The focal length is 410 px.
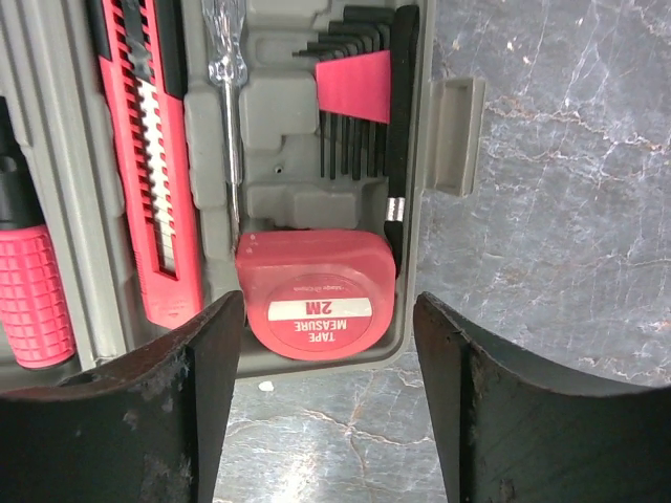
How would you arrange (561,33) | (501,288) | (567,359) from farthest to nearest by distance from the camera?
1. (567,359)
2. (501,288)
3. (561,33)

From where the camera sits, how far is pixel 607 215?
0.218 metres

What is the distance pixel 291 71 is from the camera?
5.98 inches

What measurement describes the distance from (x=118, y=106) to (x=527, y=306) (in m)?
0.216

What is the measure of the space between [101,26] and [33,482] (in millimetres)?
133

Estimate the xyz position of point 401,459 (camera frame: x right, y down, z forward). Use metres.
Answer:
(0.040, 0.123, 0.244)

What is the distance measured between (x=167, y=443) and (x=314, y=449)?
0.542 ft

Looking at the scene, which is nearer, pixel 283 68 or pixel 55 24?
pixel 55 24

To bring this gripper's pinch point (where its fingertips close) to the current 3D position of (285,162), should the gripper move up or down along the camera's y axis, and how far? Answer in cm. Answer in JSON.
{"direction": "up", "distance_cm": 5.3}

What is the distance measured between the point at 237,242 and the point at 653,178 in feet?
0.719

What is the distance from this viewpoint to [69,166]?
13.7 cm

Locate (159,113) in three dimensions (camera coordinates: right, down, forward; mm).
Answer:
(-59, -48, 139)

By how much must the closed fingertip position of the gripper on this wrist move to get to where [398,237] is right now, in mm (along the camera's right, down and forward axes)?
(29, -24, 20)

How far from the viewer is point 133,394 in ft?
0.219

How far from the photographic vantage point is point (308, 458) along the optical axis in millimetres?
228

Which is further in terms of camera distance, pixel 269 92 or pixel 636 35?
pixel 636 35

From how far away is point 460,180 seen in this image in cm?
16.4

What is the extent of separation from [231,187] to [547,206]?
15.7cm

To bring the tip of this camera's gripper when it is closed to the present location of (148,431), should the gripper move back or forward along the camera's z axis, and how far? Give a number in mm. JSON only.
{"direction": "back", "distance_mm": 78}

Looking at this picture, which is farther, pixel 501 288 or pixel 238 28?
pixel 501 288

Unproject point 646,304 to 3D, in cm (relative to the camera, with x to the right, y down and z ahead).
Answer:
(19.0, 3.1, 24.7)

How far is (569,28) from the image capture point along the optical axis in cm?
18.0

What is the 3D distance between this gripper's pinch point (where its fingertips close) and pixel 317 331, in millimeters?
15

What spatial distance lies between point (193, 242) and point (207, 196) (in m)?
0.019

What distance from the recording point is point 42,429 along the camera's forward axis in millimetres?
48

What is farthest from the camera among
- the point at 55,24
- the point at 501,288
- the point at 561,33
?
the point at 501,288

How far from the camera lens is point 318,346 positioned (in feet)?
0.522
